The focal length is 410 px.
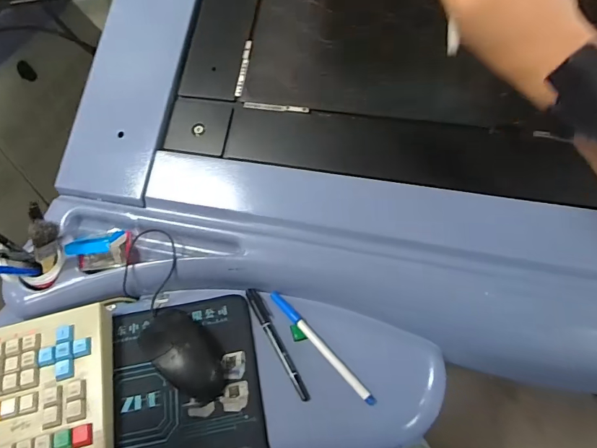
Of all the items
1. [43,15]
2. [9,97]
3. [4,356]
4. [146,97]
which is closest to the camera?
[4,356]

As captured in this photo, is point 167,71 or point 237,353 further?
point 167,71

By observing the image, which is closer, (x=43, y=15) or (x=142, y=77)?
(x=142, y=77)

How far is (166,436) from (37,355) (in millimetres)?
168

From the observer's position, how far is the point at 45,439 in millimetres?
393

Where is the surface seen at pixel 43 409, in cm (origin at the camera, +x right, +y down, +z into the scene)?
(-26.4, 19.1, 40.7)

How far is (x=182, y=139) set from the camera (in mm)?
509

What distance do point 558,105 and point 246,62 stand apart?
352mm

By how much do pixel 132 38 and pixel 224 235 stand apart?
304 millimetres

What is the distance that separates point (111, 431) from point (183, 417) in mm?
73

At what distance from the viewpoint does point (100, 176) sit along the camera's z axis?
19.83 inches

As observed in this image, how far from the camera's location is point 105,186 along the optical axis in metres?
0.501

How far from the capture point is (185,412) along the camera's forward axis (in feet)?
1.403

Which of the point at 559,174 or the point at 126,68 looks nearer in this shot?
the point at 559,174

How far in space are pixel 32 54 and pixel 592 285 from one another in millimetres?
1095

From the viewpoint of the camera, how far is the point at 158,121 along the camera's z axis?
1.683 ft

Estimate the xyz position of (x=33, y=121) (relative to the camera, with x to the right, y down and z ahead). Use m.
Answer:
(-0.634, -0.246, 0.940)

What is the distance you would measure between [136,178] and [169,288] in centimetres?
14.3

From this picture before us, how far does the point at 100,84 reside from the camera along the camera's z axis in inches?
20.71

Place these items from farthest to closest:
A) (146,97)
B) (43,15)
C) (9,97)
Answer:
1. (9,97)
2. (43,15)
3. (146,97)

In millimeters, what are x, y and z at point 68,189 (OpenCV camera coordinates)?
(-294, -44, 505)

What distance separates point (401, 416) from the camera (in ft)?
1.504

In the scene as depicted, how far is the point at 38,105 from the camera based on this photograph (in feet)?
3.081
